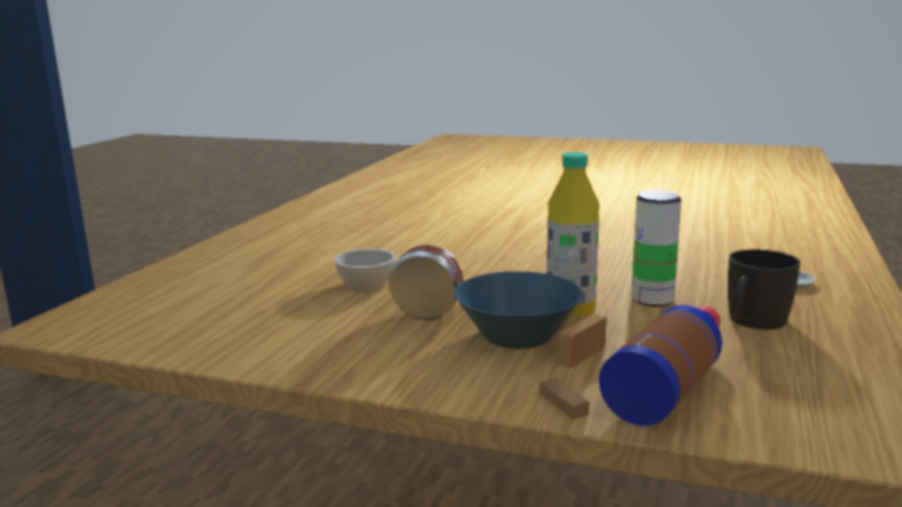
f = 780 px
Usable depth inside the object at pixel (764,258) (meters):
0.07 m
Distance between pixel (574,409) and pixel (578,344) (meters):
0.11 m
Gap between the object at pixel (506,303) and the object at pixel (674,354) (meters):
0.08 m
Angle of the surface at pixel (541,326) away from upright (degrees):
32 degrees
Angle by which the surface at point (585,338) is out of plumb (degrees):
1 degree
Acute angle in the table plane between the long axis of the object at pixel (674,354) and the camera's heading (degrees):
36 degrees
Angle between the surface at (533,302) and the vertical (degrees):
33 degrees
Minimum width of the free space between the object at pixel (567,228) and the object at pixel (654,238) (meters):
0.05 m
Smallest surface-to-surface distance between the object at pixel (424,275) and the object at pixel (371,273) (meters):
0.05 m
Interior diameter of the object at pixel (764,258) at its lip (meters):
0.07 m
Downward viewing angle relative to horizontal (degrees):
18 degrees
